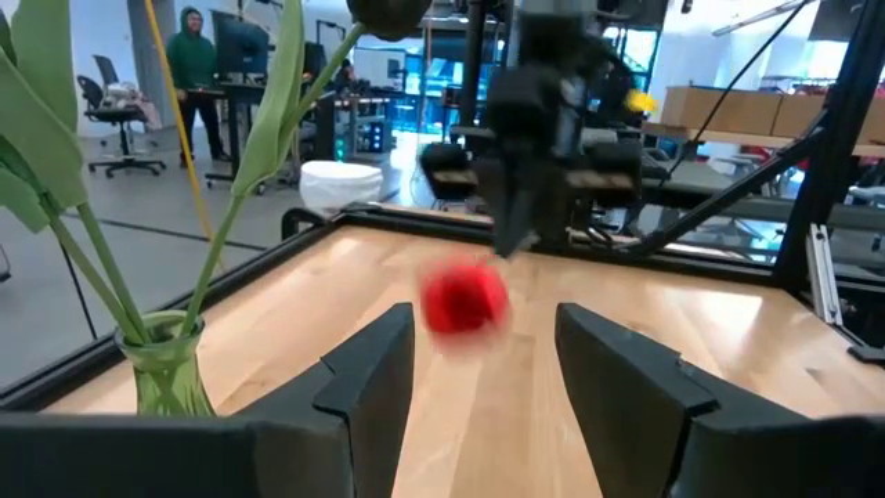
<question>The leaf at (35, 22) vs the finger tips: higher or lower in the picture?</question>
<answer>higher</answer>
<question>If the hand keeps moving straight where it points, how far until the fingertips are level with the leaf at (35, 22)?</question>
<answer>about 2.8 inches</answer>
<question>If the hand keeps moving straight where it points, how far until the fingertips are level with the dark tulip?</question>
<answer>about 5.0 inches</answer>
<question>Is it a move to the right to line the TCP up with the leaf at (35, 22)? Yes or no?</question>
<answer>no</answer>
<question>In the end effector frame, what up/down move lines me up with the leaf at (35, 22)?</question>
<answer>up: 3.0 inches</answer>
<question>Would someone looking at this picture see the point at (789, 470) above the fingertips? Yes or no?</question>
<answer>no</answer>
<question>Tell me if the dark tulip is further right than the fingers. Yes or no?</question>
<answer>no</answer>
